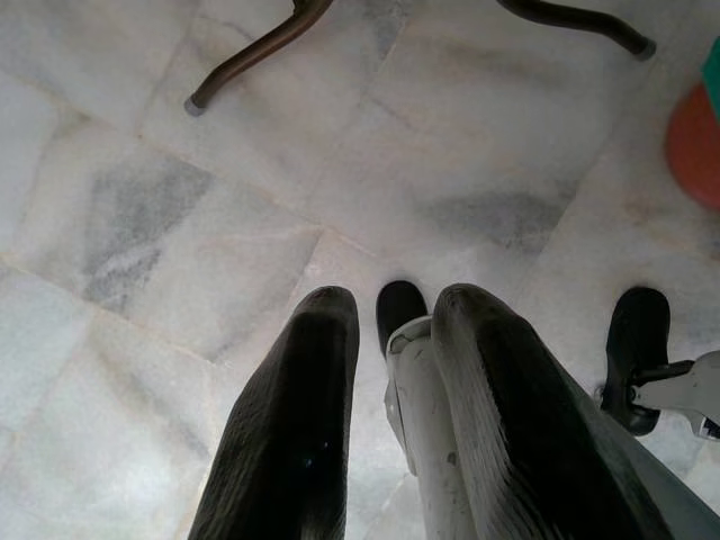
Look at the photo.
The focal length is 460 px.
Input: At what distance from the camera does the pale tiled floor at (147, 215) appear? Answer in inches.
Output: Somewhere near 26.7 inches.
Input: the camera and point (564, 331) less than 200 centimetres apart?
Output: Yes
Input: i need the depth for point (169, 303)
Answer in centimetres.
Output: 67.4 centimetres or so.
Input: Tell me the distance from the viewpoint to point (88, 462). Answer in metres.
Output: I'd estimate 0.684 metres.
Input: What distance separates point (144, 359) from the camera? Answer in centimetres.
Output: 67.6 centimetres, roughly.
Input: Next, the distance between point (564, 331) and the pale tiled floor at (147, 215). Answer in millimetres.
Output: Just about 626 millimetres.
